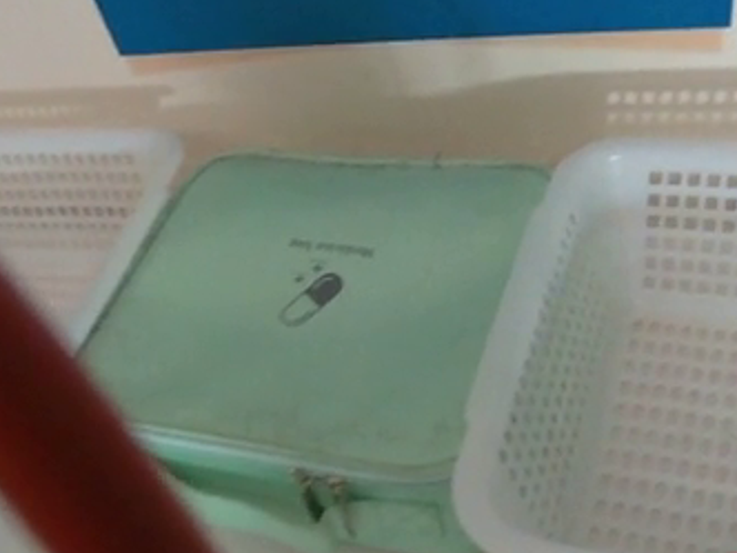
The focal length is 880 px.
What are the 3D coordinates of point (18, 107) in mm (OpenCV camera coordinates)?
(-277, -133, 708)

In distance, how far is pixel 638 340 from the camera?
51.2cm

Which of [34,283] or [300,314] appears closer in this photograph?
[300,314]

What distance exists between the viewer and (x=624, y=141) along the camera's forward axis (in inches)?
19.17

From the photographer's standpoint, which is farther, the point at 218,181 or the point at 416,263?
the point at 218,181

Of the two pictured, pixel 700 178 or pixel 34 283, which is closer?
pixel 700 178

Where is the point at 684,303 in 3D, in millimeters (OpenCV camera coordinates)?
(190, 16, 517)

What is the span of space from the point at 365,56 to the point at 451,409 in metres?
0.28

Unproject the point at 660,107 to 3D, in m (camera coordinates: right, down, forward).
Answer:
(0.188, -0.108, 0.559)

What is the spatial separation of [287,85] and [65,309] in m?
0.23

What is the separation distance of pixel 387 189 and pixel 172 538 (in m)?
0.49

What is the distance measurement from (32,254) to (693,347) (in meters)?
0.49

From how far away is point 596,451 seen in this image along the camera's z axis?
0.46m

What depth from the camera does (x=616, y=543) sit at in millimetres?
427

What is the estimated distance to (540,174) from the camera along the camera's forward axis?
1.653ft

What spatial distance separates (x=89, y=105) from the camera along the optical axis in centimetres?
68.8

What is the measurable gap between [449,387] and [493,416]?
3.5 cm

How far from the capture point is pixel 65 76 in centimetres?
67.2

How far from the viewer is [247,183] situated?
0.56 metres

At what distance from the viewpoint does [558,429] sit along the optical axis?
1.406ft

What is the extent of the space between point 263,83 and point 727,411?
37.9cm

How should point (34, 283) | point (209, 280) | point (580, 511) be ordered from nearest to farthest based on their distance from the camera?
point (580, 511), point (209, 280), point (34, 283)

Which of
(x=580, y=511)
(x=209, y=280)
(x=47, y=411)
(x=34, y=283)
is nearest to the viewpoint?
(x=47, y=411)
